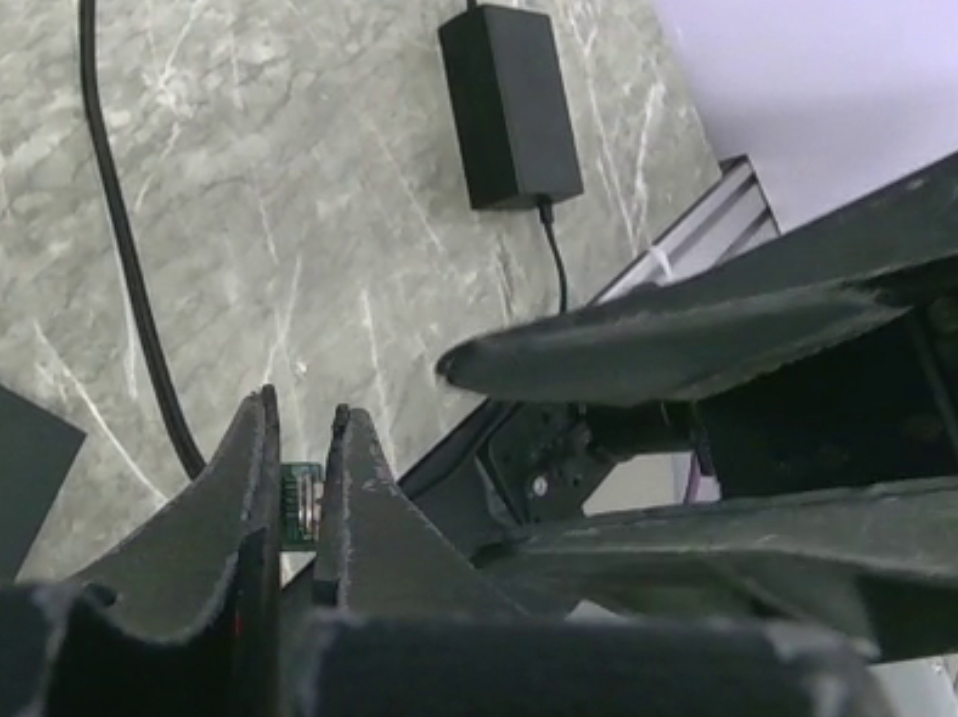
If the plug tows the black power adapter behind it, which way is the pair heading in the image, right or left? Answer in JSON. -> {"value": "left"}
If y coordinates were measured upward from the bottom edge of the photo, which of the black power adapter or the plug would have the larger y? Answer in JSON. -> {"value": "the black power adapter"}
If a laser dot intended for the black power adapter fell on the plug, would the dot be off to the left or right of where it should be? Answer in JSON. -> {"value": "left"}
